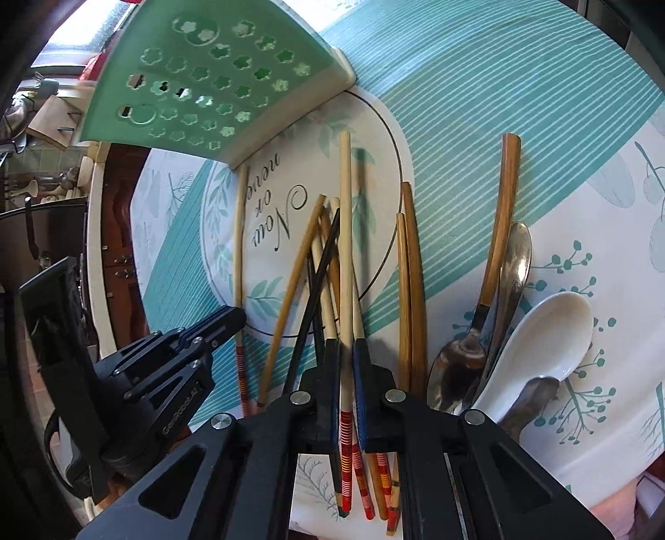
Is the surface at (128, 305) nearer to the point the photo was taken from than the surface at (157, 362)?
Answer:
No
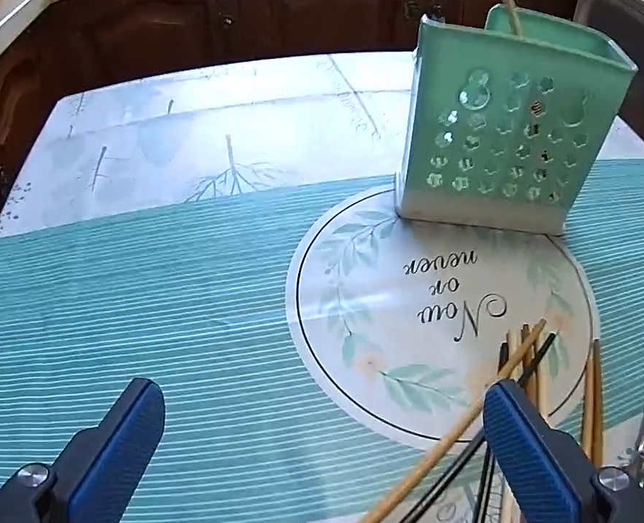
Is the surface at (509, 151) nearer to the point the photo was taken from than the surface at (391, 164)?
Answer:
Yes
